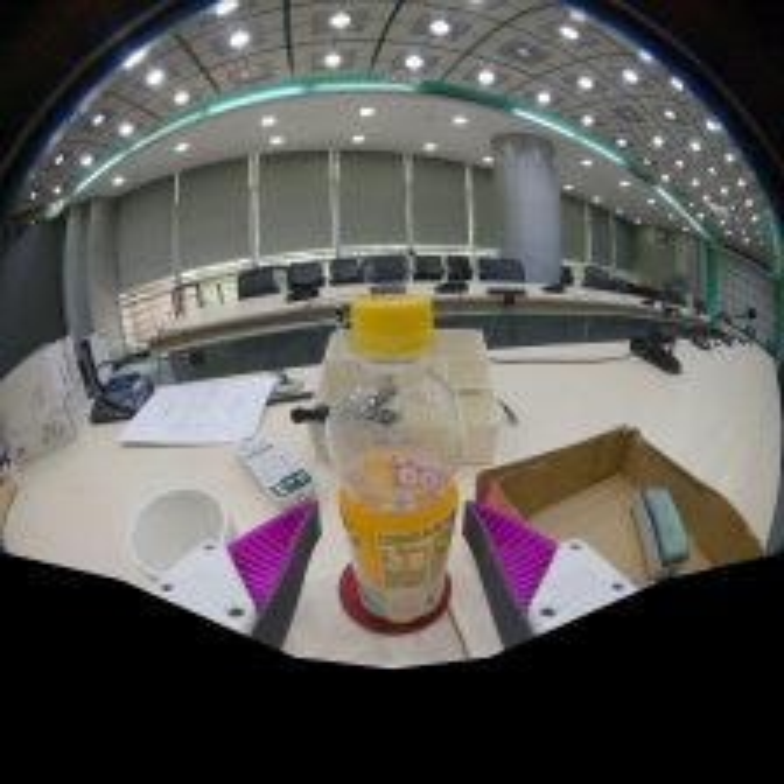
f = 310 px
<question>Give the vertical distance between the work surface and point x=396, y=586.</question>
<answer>7.4 cm</answer>
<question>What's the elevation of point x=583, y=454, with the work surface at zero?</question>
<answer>5.3 cm</answer>
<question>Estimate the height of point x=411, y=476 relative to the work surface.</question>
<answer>15.2 cm</answer>
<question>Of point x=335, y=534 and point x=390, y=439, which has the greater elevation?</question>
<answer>point x=390, y=439</answer>
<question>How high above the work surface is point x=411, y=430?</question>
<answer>17.0 cm</answer>
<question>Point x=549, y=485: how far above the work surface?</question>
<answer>3.0 cm</answer>
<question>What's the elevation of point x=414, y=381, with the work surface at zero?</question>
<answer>18.6 cm</answer>
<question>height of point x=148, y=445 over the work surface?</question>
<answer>0.0 cm</answer>
